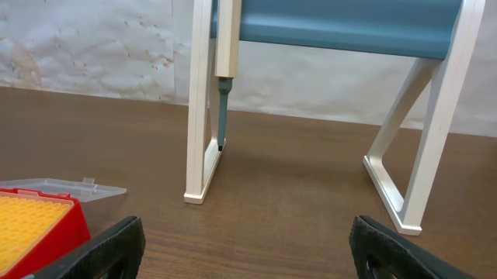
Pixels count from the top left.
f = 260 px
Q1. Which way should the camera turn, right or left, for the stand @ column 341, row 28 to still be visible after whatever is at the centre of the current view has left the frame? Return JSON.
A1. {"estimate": "right"}

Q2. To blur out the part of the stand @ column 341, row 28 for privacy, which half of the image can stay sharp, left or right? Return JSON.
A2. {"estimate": "left"}

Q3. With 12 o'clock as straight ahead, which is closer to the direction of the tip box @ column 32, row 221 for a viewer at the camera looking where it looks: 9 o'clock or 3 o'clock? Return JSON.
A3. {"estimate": "9 o'clock"}

